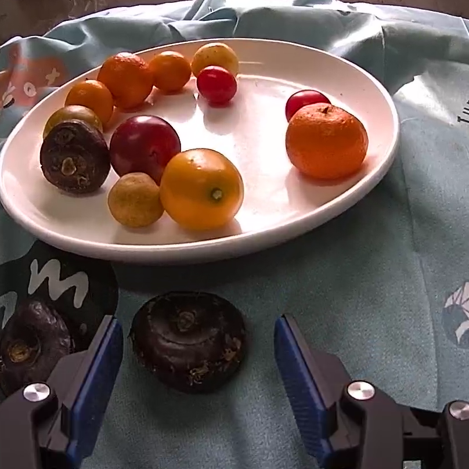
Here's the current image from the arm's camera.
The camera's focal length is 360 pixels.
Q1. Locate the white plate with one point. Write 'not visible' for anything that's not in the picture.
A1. (x=379, y=104)

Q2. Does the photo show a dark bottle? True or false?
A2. False.

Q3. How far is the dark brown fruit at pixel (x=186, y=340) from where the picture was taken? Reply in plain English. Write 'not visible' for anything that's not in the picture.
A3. The camera is 4.8 inches from the dark brown fruit at pixel (x=186, y=340).

